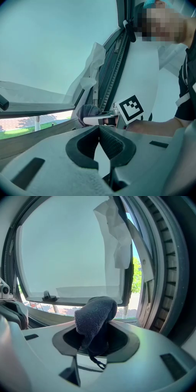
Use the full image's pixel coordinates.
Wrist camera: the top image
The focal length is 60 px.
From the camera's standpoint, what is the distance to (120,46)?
11.86 inches

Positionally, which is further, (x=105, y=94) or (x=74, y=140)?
(x=105, y=94)

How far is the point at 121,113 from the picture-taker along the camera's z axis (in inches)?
5.39

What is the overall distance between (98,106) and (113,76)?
179 millimetres

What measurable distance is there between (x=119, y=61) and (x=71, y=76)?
0.28 metres

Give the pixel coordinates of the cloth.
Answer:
[87,112]

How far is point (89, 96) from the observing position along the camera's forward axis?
360 mm

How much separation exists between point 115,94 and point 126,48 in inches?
13.70

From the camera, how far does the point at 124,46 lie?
29.1 centimetres

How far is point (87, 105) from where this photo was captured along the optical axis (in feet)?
0.70

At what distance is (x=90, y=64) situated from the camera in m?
0.27

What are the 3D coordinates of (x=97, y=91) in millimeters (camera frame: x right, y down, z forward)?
(-5, -37, 318)

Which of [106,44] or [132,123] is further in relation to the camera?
[106,44]

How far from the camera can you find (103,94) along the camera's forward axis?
0.978 ft

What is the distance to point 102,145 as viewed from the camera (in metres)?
0.09

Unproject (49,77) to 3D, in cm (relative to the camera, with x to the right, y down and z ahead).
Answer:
(-17.0, -6.9, 16.0)

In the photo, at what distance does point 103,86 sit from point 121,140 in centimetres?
27.8
